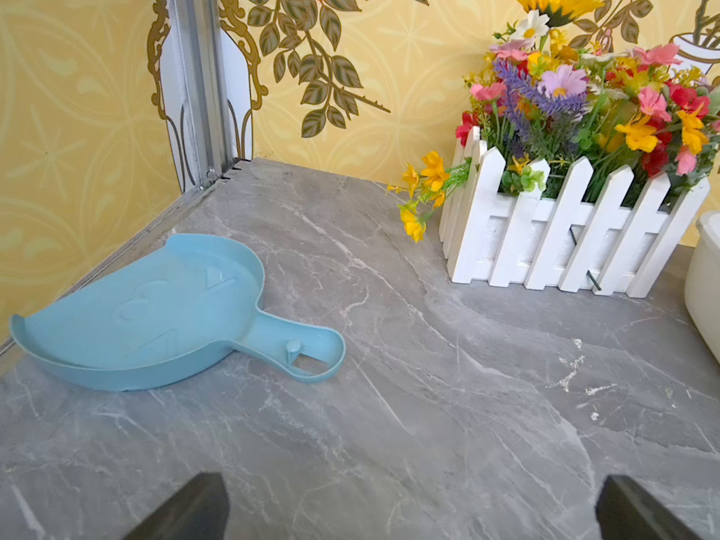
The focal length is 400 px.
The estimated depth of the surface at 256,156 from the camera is 55 cm.
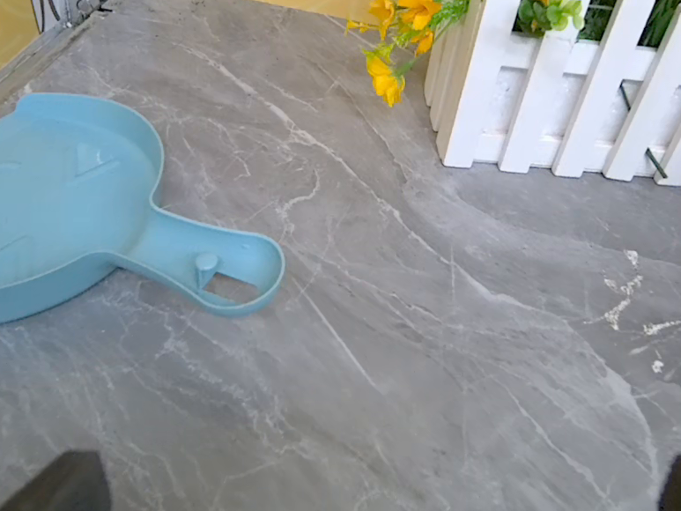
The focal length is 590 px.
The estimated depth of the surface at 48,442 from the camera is 22 cm.
